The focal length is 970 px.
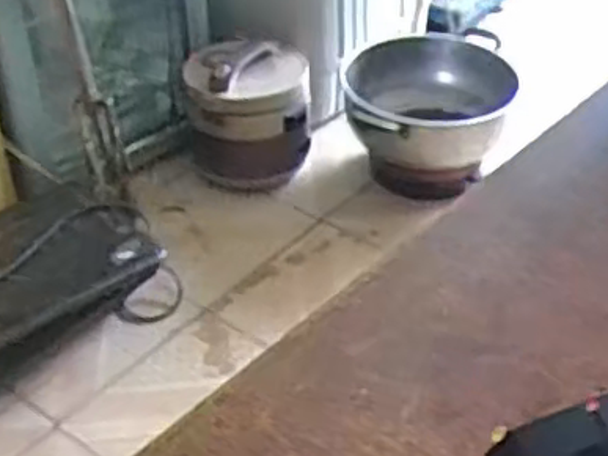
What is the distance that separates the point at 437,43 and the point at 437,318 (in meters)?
1.40

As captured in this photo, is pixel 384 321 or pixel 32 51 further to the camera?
pixel 32 51

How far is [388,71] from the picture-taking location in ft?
5.55

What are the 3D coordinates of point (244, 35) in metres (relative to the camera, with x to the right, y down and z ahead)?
(-0.104, -0.337, 1.700)

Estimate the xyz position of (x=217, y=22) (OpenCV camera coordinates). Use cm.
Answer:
(-15.1, -35.8, 170.0)

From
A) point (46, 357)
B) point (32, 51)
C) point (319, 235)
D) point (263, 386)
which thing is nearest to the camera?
point (263, 386)

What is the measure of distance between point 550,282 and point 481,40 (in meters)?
1.50

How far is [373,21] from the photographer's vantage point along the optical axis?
74.05 inches

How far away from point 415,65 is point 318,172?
10.17 inches

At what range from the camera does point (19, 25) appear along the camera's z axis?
141.9 cm

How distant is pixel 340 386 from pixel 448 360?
4.4 cm

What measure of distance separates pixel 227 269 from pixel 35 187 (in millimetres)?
319

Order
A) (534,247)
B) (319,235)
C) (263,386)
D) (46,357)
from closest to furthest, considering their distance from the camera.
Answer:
1. (263,386)
2. (534,247)
3. (46,357)
4. (319,235)

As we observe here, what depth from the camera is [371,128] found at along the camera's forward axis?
1.65m

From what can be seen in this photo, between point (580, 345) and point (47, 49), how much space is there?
1232 mm

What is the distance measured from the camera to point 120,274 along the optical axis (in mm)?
1367

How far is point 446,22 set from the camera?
2110 mm

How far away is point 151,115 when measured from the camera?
175.6 centimetres

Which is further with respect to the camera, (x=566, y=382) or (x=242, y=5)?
(x=242, y=5)

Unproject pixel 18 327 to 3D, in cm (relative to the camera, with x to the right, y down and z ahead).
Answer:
(-38.2, 13.3, 132.1)

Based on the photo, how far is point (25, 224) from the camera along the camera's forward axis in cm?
144.5

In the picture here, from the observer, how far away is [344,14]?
5.888 feet

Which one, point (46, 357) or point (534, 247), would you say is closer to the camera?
point (534, 247)
